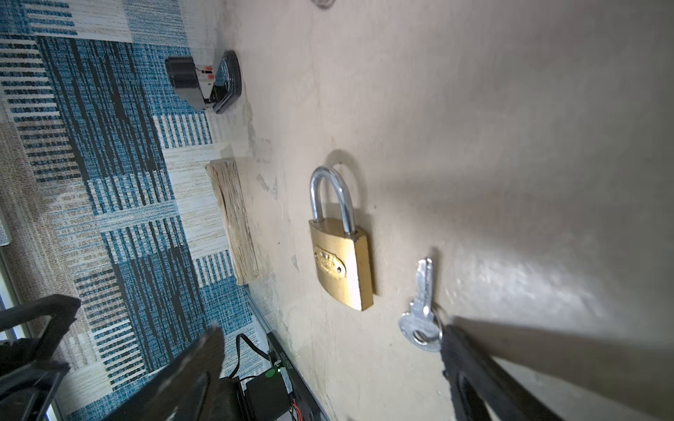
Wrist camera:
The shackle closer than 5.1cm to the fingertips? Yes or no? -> no
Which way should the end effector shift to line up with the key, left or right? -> right
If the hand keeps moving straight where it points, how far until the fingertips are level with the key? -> 1.2cm
